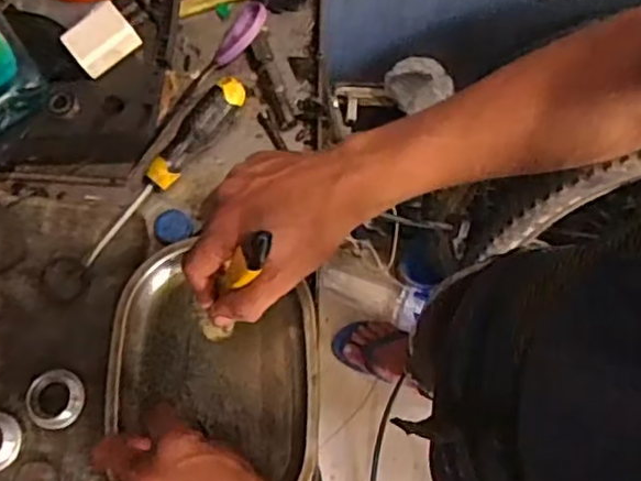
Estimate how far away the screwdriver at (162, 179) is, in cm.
58.8
